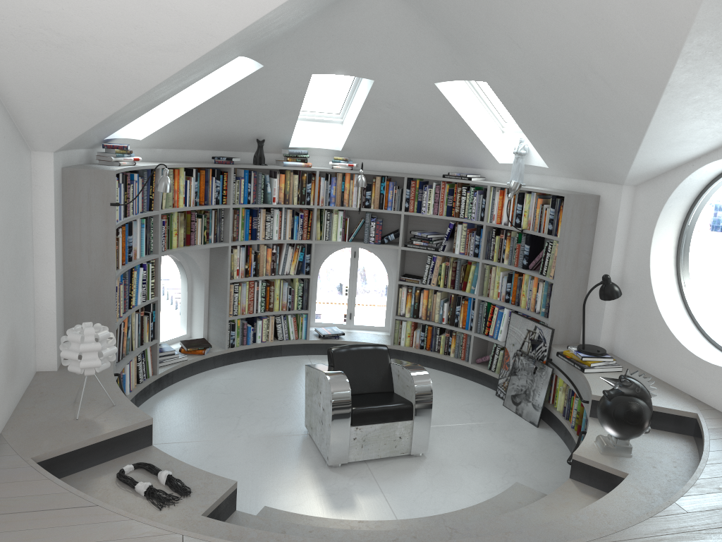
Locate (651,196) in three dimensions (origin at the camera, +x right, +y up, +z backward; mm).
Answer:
(2363, 453, -5089)

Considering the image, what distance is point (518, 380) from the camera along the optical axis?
581 centimetres

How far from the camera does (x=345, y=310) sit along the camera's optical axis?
108 ft

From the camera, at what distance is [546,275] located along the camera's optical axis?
18.6 feet

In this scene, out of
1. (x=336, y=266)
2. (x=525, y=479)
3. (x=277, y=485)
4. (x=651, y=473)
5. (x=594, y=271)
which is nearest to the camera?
(x=651, y=473)

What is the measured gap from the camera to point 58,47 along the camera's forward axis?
9.24 feet

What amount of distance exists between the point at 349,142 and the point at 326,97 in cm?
1311

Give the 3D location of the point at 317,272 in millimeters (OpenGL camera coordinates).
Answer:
(-504, -238, -7260)

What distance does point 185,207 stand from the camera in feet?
18.8

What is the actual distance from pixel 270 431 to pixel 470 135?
3301mm

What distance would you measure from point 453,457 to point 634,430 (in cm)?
149

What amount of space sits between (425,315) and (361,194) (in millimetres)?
1476

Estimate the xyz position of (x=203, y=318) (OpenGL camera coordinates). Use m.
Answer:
(-1.65, -0.70, -6.55)

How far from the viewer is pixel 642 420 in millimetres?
3885

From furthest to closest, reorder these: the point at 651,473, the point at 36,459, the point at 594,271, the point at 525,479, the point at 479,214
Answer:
the point at 479,214
the point at 594,271
the point at 525,479
the point at 651,473
the point at 36,459

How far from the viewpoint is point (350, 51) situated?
17.4 feet

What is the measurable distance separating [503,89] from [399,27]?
97 cm

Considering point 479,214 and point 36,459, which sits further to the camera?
point 479,214

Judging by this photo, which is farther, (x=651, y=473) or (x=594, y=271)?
(x=594, y=271)

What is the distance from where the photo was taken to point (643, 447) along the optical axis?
415cm

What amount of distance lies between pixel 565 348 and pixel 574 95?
2.33 meters

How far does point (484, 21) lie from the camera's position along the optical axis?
4155 millimetres
